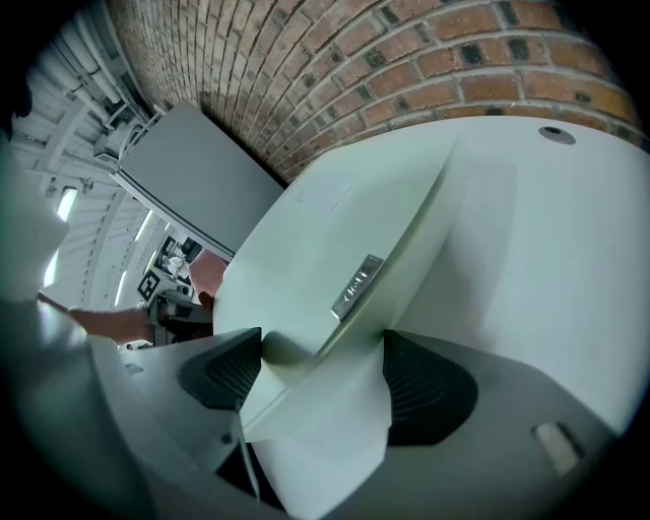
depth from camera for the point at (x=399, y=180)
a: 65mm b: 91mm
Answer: b
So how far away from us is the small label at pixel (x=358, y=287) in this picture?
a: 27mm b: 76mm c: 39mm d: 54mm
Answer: b
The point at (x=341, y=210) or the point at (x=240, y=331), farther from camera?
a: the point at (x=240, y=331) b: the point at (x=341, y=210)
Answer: b
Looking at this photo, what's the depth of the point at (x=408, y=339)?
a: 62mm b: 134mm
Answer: a
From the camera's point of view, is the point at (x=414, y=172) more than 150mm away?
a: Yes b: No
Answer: b
